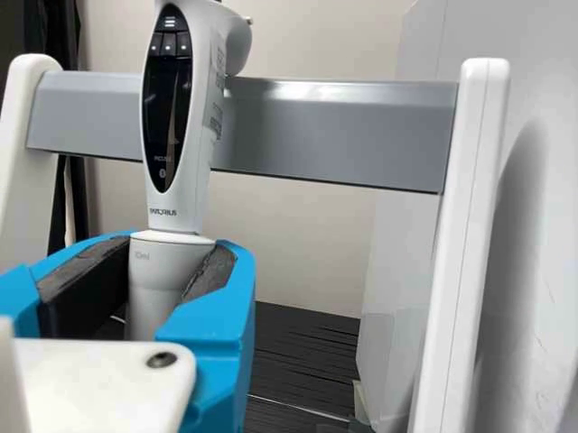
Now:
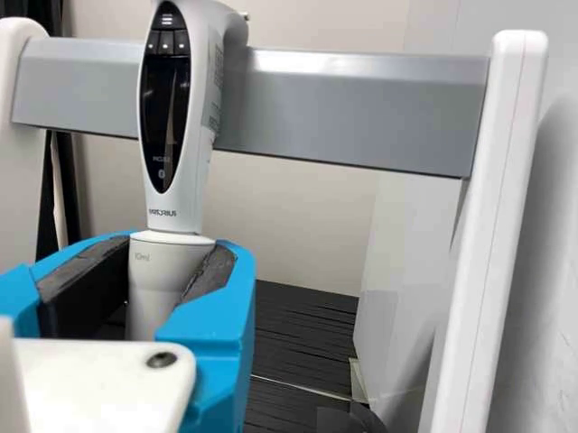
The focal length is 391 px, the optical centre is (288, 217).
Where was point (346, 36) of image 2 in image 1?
[345, 65]
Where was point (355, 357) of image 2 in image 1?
[358, 379]
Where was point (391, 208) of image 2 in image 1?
[388, 228]
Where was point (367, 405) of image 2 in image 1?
[369, 426]
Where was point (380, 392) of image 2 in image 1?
[380, 415]
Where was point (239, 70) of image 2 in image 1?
[234, 98]
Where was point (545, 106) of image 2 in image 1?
[514, 127]
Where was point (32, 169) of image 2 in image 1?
[44, 190]
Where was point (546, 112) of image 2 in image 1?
[519, 132]
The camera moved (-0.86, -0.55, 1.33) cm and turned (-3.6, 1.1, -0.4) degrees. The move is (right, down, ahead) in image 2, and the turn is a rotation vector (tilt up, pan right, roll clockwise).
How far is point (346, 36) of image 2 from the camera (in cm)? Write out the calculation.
In image 1: (345, 65)
Lens distortion: small
With the camera's turn undone = (345, 65) rotated by (3.6, -1.1, 0.4) degrees = (340, 37)
Parallax in x = 340 − 346 = -6 px, too small to triangulate
Depth ≈ 79.4 cm
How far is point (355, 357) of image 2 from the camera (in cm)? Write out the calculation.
In image 1: (358, 379)
Lens distortion: small
With the camera's turn undone = (358, 379) rotated by (3.6, -1.1, 0.4) degrees = (348, 351)
Parallax in x = 348 − 355 = -7 px, too small to triangulate
Depth ≈ 56.5 cm
